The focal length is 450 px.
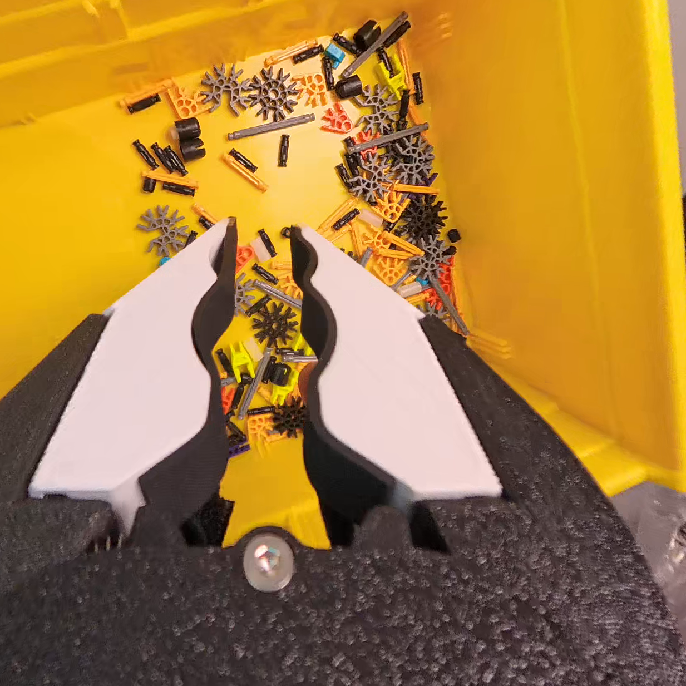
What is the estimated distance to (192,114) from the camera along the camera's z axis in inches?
6.89

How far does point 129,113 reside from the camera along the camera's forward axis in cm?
16.7

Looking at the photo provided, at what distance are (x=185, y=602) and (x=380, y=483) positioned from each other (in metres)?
0.031

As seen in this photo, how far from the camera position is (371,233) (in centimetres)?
22.3

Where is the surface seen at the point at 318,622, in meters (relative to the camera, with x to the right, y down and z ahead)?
(-0.003, 0.029, 0.052)

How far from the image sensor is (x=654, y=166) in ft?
0.474

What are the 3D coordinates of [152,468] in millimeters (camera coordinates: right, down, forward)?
(-28, 18, 65)

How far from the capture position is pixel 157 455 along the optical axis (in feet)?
0.219

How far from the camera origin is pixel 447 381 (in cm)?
8.7

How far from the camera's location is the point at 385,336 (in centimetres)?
9.4

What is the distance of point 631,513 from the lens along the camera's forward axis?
25.0 cm

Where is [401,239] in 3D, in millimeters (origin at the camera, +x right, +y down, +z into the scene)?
(27, -53, 224)

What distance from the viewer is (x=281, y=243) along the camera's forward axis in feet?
0.684
